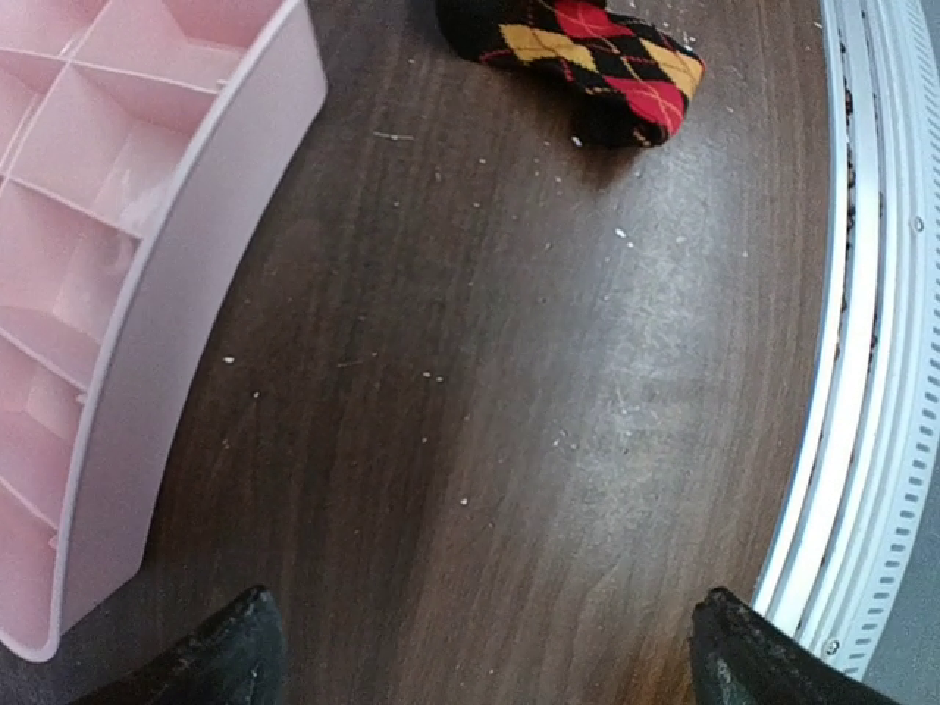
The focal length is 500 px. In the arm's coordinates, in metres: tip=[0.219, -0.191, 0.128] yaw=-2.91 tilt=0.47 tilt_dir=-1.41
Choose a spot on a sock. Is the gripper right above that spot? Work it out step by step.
Sock: at (635, 77)
Spot straight below the gripper: (478, 498)
Error right in the picture: about 0.072 m
Error up in the picture: about 0.193 m
Picture right, in the arm's axes = (cos(yaw), sin(yaw)) = (cos(-2.91), sin(-2.91)) = (-0.973, -0.230)
Picture up, in the arm's axes = (-sin(yaw), cos(yaw)) = (0.230, -0.973)
Move = error right * picture right + error up * picture up = 0.072 * (-0.973, -0.230) + 0.193 * (0.230, -0.973) = (-0.026, -0.204) m
New position = tip + move = (0.219, -0.191) + (-0.026, -0.204) = (0.193, -0.395) m
Length of the move = sqrt((-0.026)^2 + (-0.204)^2) = 0.206 m
Lined up (within 0.02 m)? 0.206 >= 0.02, so no
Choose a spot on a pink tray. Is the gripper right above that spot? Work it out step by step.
Pink tray: at (154, 116)
Spot straight below the gripper: (478, 498)
Error right in the picture: about -0.164 m
Error up in the picture: about 0.183 m
Picture right, in the arm's axes = (cos(yaw), sin(yaw)) = (cos(-2.91), sin(-2.91)) = (-0.973, -0.230)
Picture up, in the arm's axes = (-sin(yaw), cos(yaw)) = (0.230, -0.973)
Move = error right * picture right + error up * picture up = -0.164 * (-0.973, -0.230) + 0.183 * (0.230, -0.973) = (0.202, -0.140) m
New position = tip + move = (0.219, -0.191) + (0.202, -0.140) = (0.421, -0.331) m
Length of the move = sqrt(0.202^2 + (-0.140)^2) = 0.246 m
Lined up (within 0.02 m)? 0.246 >= 0.02, so no
